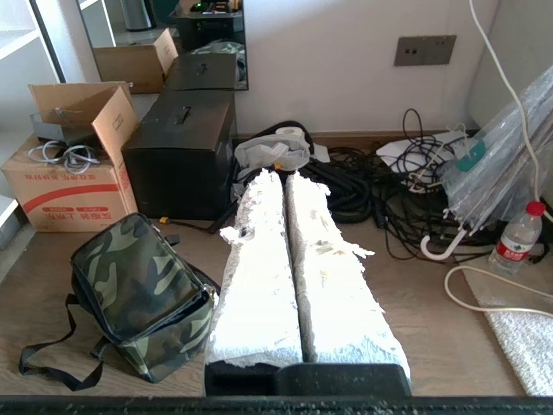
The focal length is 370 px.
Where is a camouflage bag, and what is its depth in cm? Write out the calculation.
Location: (146, 293)
Opposite edges: (73, 290), (196, 354)
Size in the image = √((196 − 73)² + (354 − 290)²) = 139 px
Actual size ≈ 28.7 cm
Depth = focal length × actual size / size in the image = 370 × 28.7 / 139 = 76.4 cm
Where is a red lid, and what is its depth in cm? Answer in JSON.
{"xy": [534, 208], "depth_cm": 79.6}
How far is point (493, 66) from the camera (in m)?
1.119
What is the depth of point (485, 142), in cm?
82.5
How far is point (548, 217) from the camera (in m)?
0.896
